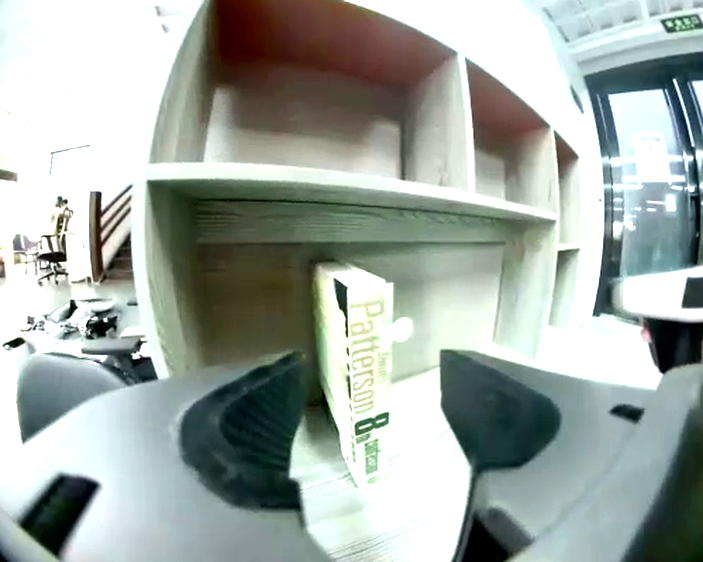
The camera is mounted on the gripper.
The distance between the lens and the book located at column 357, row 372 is 16.1 centimetres.
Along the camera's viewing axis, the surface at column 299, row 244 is 28.0 centimetres out.
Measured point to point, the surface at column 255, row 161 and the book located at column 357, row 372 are 26.8 centimetres apart.
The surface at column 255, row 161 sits 23.8 centimetres from the camera.
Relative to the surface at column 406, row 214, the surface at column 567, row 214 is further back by 10.7 centimetres.
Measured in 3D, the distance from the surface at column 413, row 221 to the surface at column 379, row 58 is 25.1 centimetres.
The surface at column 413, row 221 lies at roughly 32.3 centimetres from the camera.
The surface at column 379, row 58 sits 19.2 centimetres from the camera.
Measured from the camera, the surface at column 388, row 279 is 34.6 centimetres away.
